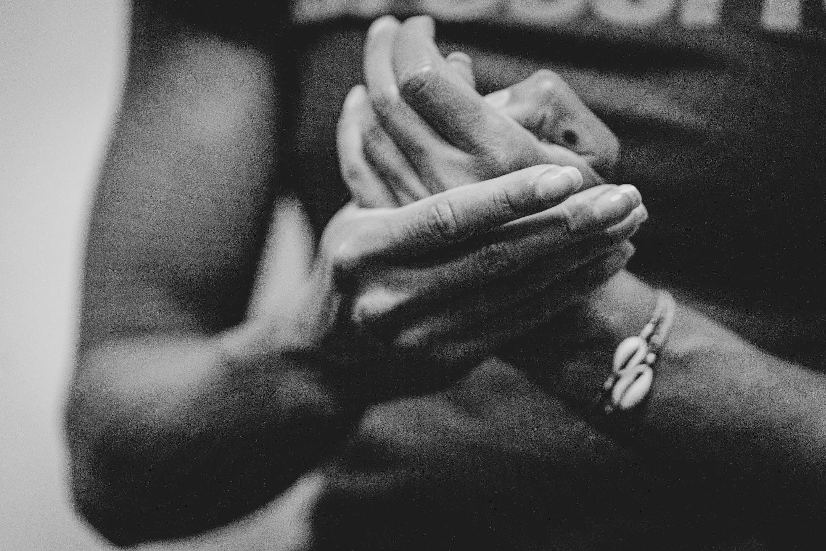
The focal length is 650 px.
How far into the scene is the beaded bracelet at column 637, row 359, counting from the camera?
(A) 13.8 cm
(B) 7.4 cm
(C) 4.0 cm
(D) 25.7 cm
(D)
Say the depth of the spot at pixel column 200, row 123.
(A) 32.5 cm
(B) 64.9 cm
(A)
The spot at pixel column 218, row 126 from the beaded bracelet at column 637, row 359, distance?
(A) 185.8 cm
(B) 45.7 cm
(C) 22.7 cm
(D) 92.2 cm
(C)
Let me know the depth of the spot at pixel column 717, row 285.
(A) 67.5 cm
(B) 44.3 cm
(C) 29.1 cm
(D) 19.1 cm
(C)
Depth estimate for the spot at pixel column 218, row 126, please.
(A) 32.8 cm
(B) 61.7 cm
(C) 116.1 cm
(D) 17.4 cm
(A)
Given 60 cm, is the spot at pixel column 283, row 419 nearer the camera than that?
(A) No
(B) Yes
(B)
